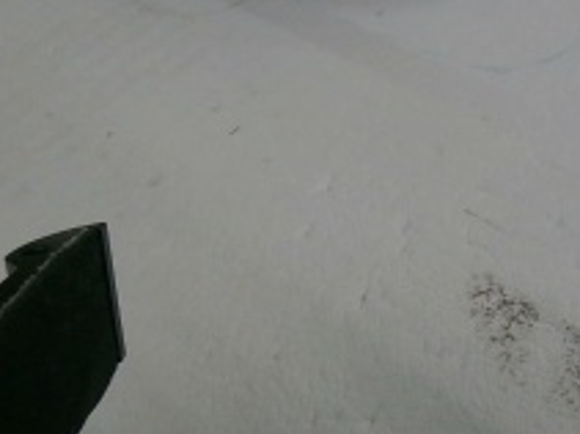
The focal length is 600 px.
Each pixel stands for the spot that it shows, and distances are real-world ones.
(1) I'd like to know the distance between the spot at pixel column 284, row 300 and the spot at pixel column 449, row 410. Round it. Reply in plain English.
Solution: Roughly 5 cm.
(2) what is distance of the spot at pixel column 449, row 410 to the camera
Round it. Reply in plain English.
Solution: I'd say 14 cm.
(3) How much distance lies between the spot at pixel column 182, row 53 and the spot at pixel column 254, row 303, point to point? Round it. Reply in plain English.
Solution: It's about 12 cm.
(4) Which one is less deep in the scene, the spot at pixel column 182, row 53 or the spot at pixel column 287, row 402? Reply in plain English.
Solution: The spot at pixel column 287, row 402 sits closer.
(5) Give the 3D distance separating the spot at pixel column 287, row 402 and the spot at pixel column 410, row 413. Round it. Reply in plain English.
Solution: Straight line: 3 cm.
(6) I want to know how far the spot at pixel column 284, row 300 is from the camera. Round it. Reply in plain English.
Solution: 16 cm from the camera.
